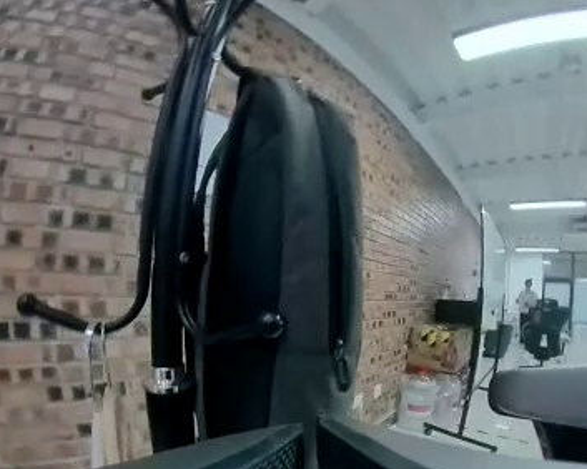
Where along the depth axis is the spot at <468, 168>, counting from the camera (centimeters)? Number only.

295.0

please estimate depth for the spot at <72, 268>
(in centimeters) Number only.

55.1

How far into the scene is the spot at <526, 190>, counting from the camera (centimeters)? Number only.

285.2

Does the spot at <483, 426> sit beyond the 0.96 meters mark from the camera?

Yes.

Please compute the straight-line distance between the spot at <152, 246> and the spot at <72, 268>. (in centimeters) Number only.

55.4

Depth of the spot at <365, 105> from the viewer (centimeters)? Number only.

156.0

